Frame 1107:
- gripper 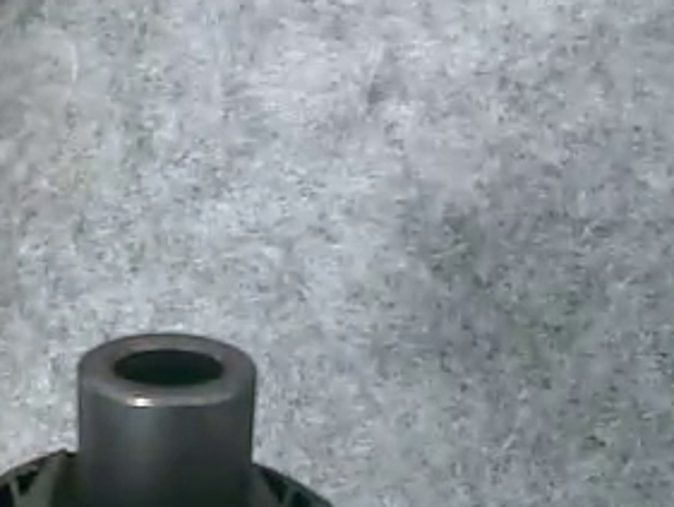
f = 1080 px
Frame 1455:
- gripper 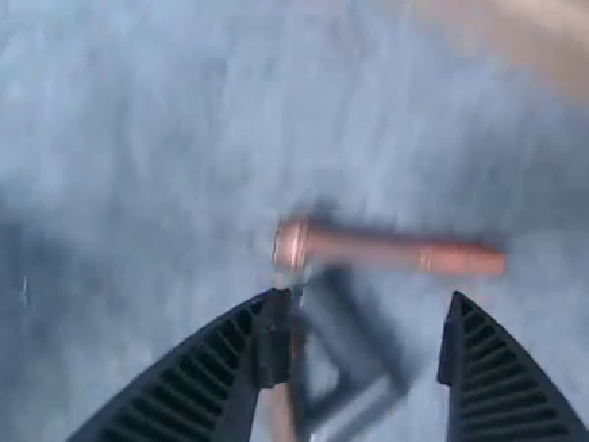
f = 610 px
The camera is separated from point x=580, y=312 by 20.1 cm.
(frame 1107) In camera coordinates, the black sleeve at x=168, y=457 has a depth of 10.8 cm.
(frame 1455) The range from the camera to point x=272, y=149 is 19.6 cm.
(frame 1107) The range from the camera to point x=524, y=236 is 22.1 cm.
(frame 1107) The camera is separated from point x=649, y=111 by 22.4 cm.
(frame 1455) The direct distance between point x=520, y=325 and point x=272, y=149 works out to 10.2 cm.
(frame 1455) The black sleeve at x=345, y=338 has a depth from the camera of 18.9 cm.
